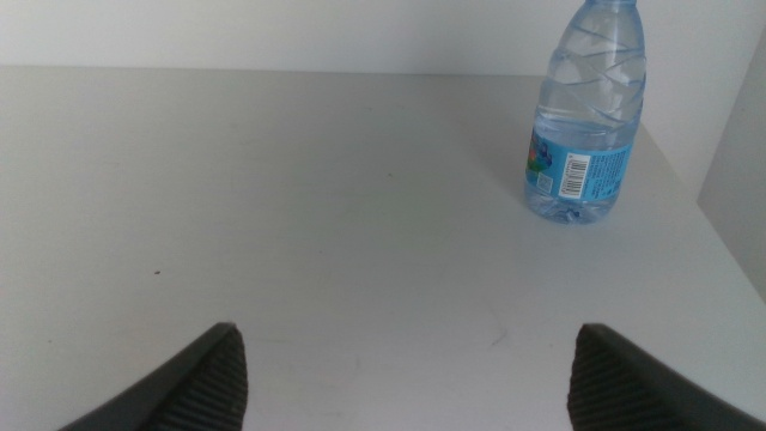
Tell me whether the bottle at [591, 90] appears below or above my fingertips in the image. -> above
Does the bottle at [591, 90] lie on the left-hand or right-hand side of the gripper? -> right
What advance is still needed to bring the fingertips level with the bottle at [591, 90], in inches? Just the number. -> 9.2
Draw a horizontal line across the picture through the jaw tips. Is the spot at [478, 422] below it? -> yes
